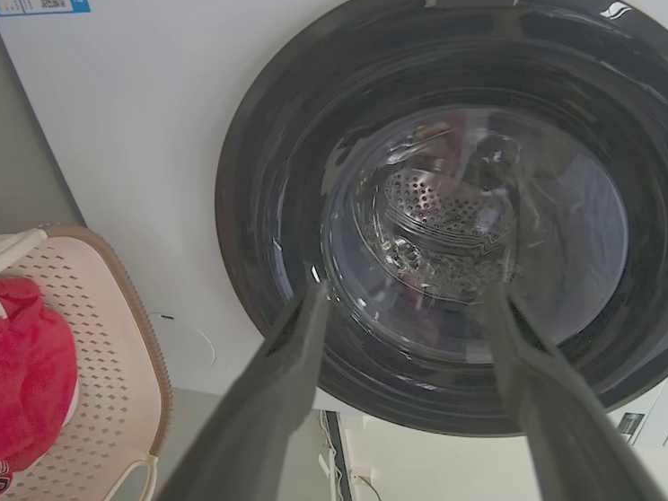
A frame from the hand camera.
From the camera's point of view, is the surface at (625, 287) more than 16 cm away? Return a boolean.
True
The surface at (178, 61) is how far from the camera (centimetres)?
The depth is 40 cm.
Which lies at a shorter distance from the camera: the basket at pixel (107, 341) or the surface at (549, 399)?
Closer: the surface at (549, 399)
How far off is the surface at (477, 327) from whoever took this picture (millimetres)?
493 mm.
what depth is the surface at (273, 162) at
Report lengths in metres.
Roughly 0.41 m from the viewpoint.
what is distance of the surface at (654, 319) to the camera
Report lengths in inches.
Around 15 in.
